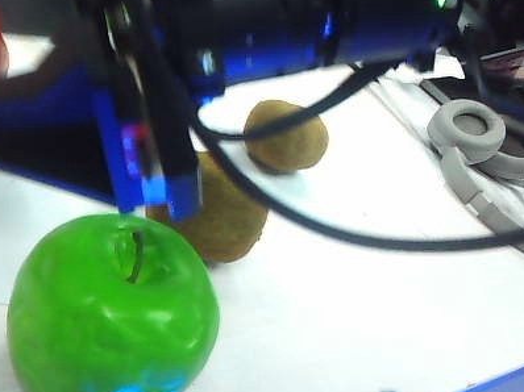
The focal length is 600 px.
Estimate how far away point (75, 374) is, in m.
0.20
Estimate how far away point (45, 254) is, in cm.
22.1
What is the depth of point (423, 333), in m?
0.41
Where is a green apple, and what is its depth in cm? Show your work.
Location: (115, 309)
Endpoints: (8, 321), (217, 321)
Apparent span = 217 - 8 = 209 px
Physical span: about 7.8 cm
Distance = focal length * physical span / apparent span = 600 * 7.8 / 209 = 22.4 cm
